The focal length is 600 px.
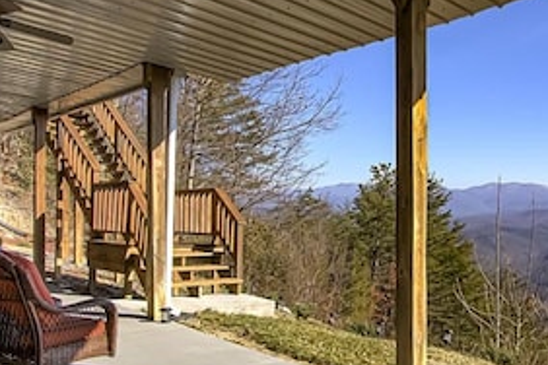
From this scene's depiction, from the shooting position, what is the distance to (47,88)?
30.2 feet

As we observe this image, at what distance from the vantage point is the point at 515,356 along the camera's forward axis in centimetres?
777

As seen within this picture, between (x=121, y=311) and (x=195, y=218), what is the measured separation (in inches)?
82.0

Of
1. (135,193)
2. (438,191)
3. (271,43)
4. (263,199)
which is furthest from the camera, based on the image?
(438,191)

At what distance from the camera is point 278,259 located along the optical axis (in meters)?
14.2

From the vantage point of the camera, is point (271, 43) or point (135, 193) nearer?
point (271, 43)

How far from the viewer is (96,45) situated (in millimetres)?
6701

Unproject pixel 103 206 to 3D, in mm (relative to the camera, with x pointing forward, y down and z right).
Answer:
(10004, 396, -2567)

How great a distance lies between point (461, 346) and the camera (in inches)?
431

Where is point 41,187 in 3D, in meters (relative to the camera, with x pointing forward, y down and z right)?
(10.68, 0.10, -3.70)

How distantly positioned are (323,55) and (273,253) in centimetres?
854

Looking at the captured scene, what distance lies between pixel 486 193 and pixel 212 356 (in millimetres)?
8626

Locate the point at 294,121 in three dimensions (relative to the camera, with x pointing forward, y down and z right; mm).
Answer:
(15588, -1548, 611)

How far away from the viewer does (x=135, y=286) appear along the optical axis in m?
10.0

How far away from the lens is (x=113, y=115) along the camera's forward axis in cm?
1076

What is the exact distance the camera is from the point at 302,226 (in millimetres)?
15785

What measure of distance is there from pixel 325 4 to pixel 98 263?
6238 millimetres

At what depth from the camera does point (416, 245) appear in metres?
3.84

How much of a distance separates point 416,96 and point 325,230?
12763 mm

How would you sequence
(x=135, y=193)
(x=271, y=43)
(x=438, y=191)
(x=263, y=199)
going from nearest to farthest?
(x=271, y=43) → (x=135, y=193) → (x=263, y=199) → (x=438, y=191)

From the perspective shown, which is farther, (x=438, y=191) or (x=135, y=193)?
(x=438, y=191)

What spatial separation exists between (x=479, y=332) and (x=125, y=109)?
34.6ft
